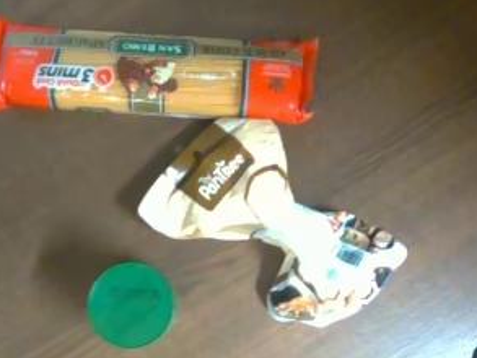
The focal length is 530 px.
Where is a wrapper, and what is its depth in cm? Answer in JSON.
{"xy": [218, 197], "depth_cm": 47.5}
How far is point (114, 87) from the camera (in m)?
0.50
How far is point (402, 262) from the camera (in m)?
0.49
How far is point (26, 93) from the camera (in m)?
0.50
